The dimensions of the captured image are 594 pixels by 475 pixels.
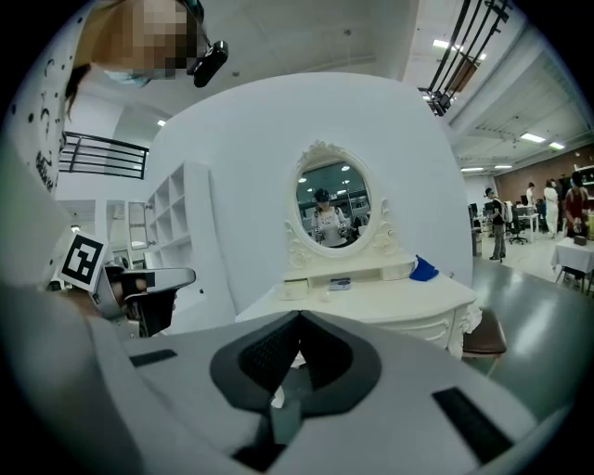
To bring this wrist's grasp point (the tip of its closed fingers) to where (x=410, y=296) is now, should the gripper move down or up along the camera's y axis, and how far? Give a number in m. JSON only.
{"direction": "down", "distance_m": 0.172}

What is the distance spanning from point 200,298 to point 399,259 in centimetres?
137.9

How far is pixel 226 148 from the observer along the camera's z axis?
1.039 metres

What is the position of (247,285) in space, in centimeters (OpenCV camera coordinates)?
(-43.2, 37.5, 110.2)

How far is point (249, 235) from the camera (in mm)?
1038

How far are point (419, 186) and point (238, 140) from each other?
1.375m

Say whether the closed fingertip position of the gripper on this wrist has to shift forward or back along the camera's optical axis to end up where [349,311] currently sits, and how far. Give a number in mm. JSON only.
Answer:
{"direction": "forward", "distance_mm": 391}

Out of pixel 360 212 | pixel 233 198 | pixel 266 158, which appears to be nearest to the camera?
pixel 360 212

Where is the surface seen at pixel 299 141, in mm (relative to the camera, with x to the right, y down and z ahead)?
(1, -671, 835)

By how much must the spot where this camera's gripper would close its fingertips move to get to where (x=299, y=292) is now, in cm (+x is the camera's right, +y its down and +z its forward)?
(0.8, 20.6, 56.2)

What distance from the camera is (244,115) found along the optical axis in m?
0.951

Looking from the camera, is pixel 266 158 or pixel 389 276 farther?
pixel 266 158

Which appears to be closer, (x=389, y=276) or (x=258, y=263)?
(x=389, y=276)

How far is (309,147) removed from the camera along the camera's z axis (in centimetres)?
76.8

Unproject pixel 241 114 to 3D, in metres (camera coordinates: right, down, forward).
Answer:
(-0.517, -1.135, 0.959)

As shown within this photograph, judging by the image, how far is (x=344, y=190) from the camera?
0.796 meters

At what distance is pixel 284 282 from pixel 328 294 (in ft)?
0.923

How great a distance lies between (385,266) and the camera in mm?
627

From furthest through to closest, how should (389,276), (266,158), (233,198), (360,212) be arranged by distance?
(233,198) → (266,158) → (360,212) → (389,276)

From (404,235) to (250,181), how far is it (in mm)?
1098

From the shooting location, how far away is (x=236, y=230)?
3.531ft

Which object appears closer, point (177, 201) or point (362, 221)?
point (362, 221)

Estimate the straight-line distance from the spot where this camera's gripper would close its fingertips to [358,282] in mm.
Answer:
708

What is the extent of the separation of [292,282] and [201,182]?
1153 millimetres

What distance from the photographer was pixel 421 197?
639 millimetres

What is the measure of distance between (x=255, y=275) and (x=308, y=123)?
117.8 cm

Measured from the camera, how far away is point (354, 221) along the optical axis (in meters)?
0.796
